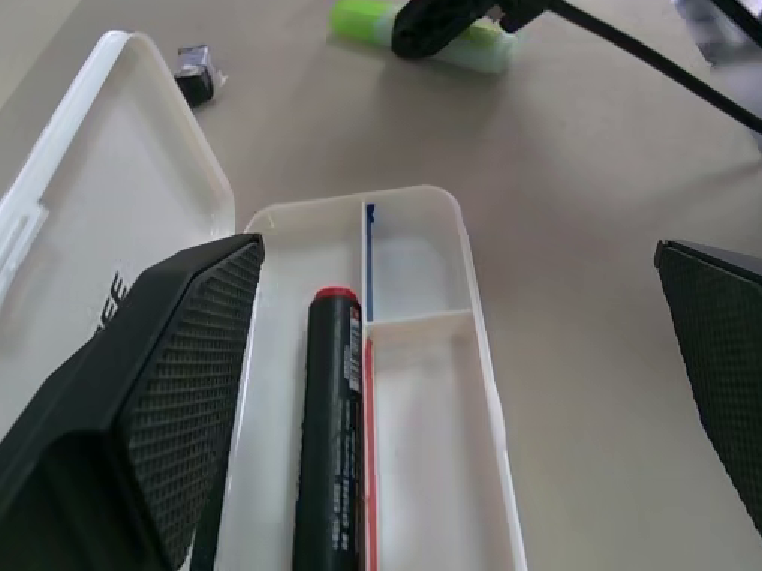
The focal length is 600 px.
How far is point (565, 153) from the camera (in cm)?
23.9
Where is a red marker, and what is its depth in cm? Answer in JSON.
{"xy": [330, 438], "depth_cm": 15.4}
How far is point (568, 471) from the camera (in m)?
0.155
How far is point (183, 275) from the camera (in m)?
0.075
